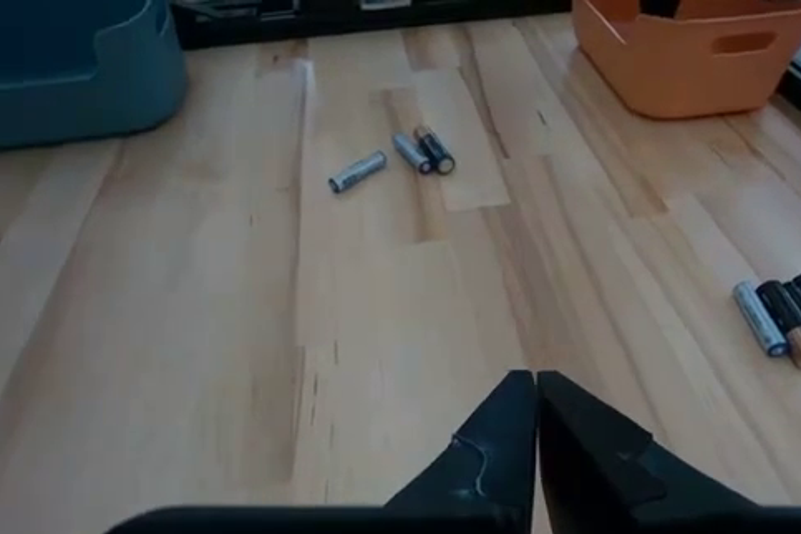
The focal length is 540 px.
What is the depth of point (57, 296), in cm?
29.8
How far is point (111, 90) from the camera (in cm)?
37.9
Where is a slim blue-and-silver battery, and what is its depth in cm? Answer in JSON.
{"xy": [760, 320], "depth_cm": 26.6}
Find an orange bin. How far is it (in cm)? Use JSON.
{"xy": [697, 63], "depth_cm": 37.0}
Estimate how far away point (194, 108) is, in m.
0.438
